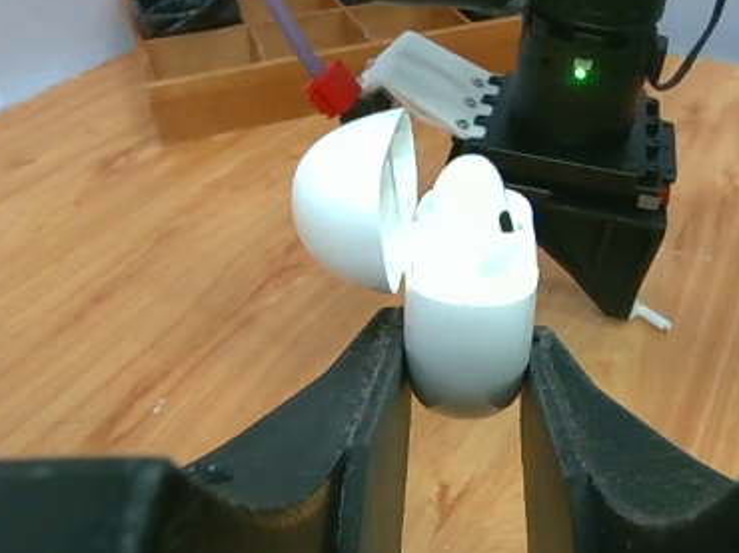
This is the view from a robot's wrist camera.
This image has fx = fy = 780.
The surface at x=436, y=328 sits four inches from the camera.
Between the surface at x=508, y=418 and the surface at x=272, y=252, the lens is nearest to the surface at x=508, y=418.
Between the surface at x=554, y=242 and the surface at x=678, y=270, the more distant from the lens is the surface at x=678, y=270.
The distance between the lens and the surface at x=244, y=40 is twenty-six inches.
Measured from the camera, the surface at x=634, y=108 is thirteen inches away.
